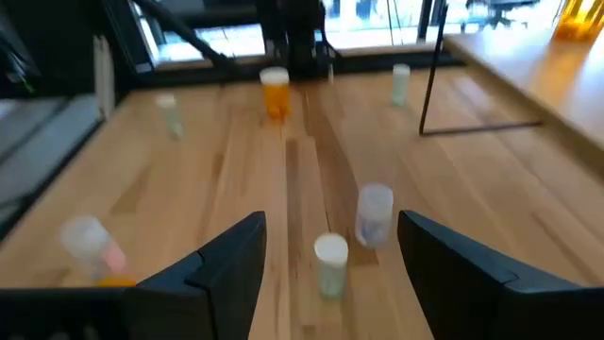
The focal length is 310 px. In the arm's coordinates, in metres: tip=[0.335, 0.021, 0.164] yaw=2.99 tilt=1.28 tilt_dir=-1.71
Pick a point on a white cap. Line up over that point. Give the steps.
White cap: at (330, 244)
Spot straight below the gripper: below the image
Error right in the image ≈ 0.001 m
Error up in the image ≈ 0.082 m
Image right, in the arm's axes = (cos(yaw), sin(yaw)) = (cos(2.99), sin(2.99)) = (-0.989, 0.151)
Image up, in the arm's axes = (-sin(yaw), cos(yaw)) = (-0.151, -0.989)
Move = error right · image right + error up · image up = 0.001 · (-0.989, 0.151) + 0.082 · (-0.151, -0.989) = (-0.013, -0.081) m
Target = tip + move = (0.335, 0.021) + (-0.013, -0.081) = (0.322, -0.060) m
Distance to move = √((-0.013)² + (-0.081)²) = 0.082 m
Already lined up (within 0.02 m)? 0.082 ≥ 0.02, so no
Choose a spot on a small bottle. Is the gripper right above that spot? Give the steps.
Small bottle: at (164, 99)
Spot straight below the gripper: below the image
Error right in the image ≈ -0.232 m
Error up in the image ≈ 0.352 m
Image right, in the arm's axes = (cos(yaw), sin(yaw)) = (cos(2.99), sin(2.99)) = (-0.989, 0.151)
Image up, in the arm's axes = (-sin(yaw), cos(yaw)) = (-0.151, -0.989)
Move = error right · image right + error up · image up = -0.232 · (-0.989, 0.151) + 0.352 · (-0.151, -0.989) = (0.176, -0.383) m
Target = tip + move = (0.335, 0.021) + (0.176, -0.383) = (0.511, -0.362) m
Distance to move = √(0.176² + (-0.383)²) = 0.422 m
Lined up (within 0.02 m)? 0.422 ≥ 0.02, so no
